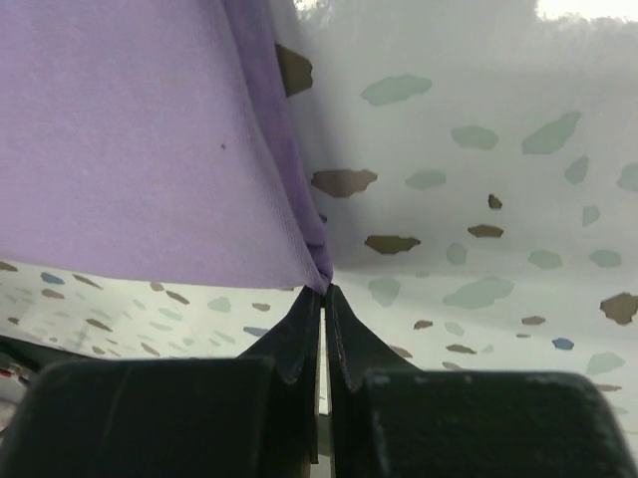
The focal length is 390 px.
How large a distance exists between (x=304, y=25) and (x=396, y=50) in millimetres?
22

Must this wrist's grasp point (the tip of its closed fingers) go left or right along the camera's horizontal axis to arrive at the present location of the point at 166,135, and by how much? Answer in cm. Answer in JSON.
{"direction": "left", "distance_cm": 4.5}

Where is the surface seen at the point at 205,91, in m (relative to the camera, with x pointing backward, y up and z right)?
(-0.099, 0.039, -0.031)

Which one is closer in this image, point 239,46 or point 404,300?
point 239,46

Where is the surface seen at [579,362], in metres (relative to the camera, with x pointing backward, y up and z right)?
(-0.166, -0.050, 0.108)

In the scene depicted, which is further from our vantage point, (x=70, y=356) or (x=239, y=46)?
(x=70, y=356)

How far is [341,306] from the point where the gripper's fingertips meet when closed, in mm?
34

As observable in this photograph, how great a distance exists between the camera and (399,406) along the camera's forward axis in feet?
0.103

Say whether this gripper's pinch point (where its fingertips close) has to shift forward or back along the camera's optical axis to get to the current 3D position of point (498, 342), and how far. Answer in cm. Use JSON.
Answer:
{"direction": "forward", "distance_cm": 2.0}

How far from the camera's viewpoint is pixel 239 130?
0.344 ft

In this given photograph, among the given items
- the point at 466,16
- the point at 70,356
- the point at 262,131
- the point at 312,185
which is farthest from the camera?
the point at 70,356

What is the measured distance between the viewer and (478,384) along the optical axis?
0.033 m

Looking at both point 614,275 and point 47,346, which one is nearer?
point 614,275

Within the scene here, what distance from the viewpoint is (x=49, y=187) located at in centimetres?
14.5

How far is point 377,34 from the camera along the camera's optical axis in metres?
0.087

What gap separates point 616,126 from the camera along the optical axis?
3.51 inches

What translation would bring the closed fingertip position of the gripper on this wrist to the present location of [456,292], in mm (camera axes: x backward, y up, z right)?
(-1, 0, 51)

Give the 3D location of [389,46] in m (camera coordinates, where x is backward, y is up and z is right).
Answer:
(-0.088, 0.045, 0.014)

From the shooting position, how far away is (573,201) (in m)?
0.107

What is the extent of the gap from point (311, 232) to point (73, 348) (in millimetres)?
329

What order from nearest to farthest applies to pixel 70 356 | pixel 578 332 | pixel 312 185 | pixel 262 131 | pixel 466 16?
pixel 466 16 → pixel 262 131 → pixel 312 185 → pixel 578 332 → pixel 70 356

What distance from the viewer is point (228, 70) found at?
3.69 inches

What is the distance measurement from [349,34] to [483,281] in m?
0.096

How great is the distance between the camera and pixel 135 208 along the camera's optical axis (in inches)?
5.62

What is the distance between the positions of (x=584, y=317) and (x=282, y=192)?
0.119 metres

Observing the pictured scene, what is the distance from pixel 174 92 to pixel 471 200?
0.287 ft

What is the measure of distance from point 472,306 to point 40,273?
0.248 m
